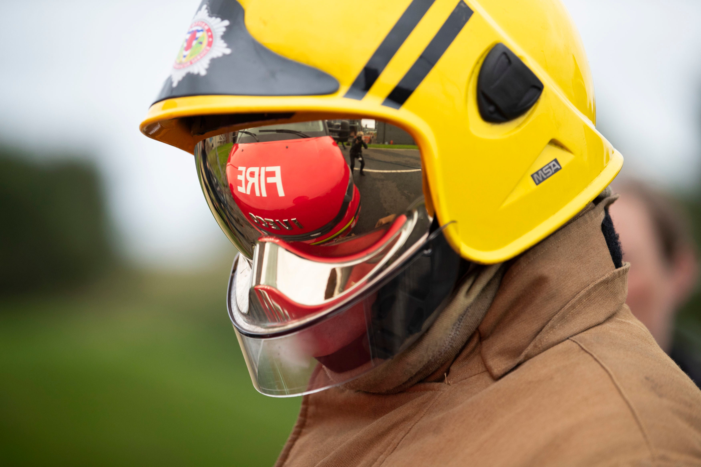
The clear face shield: more than 0.3 m from the lens or not?
=> yep
How far apart, point to point, are the jacket collar seen at (x=553, y=292) and the clear face shield seen at (x=325, y=248)? (Unit: meters)
=> 0.150
Estimate how far from the lens the spot at pixel (x=528, y=178) is. (Unit: meters)
=> 0.382
